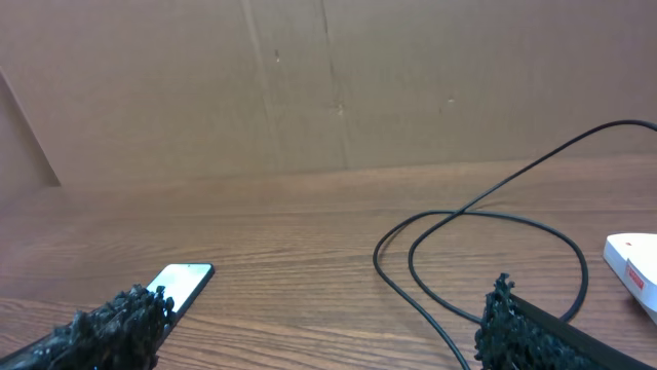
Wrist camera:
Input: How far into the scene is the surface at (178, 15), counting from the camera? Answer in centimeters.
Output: 61.8
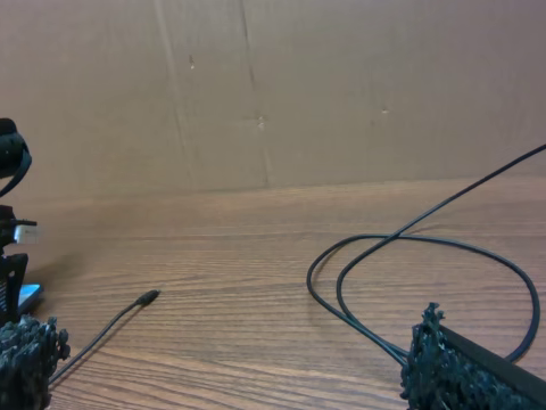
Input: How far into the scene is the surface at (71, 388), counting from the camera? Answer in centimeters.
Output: 31.4
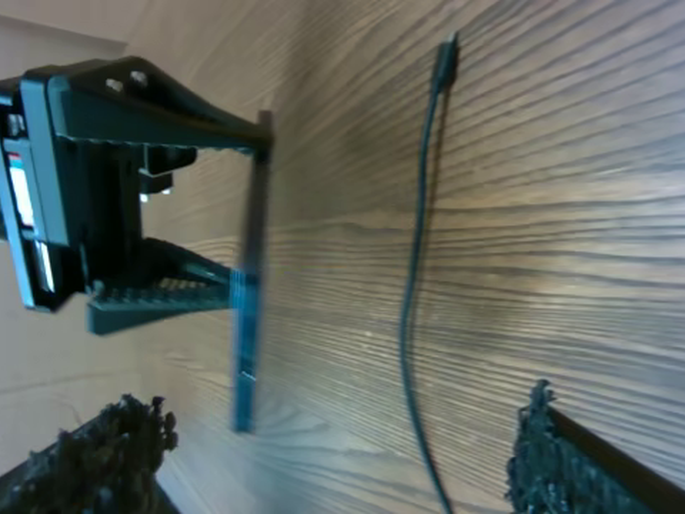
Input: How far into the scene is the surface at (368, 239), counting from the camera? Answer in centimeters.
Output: 31.8
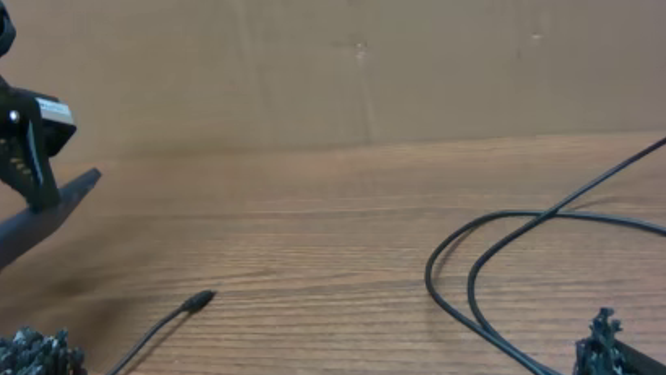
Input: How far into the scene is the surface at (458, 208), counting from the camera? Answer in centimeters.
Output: 49.1
